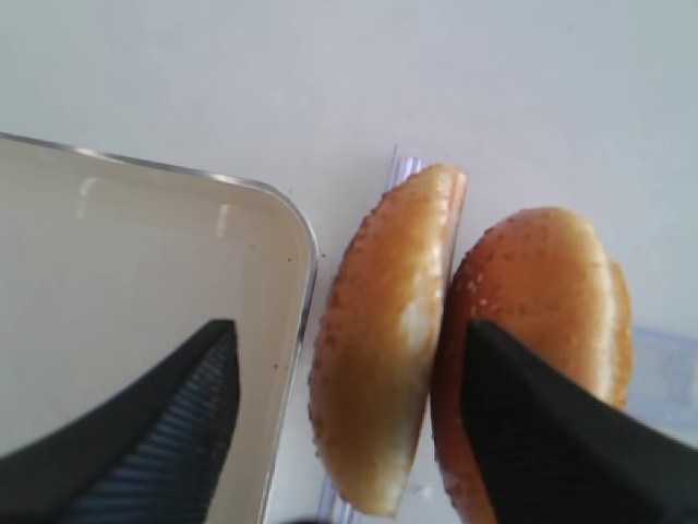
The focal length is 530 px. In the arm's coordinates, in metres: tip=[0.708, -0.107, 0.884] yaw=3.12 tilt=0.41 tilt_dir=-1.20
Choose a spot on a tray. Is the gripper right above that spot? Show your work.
Tray: pixel (124, 251)
Going straight down, the gripper lands at: (350, 354)
Error right in the image ≈ -0.107 m
Error up in the image ≈ 0.022 m
Image right, in the arm's axes = (cos(yaw), sin(yaw)) = (cos(3.12), sin(3.12)) = (-1.000, 0.022)
Image up, in the arm's axes = (-sin(yaw), cos(yaw)) = (-0.022, -1.000)
Move = error right · image right + error up · image up = -0.107 · (-1.000, 0.022) + 0.022 · (-0.022, -1.000) = (0.107, -0.024) m
Goal = tip + move = (0.708, -0.107) + (0.107, -0.024) = (0.815, -0.131) m
Distance to move = √(0.107² + (-0.024)²) = 0.110 m
Lined up (within 0.02 m)? 0.110 ≥ 0.02, so no
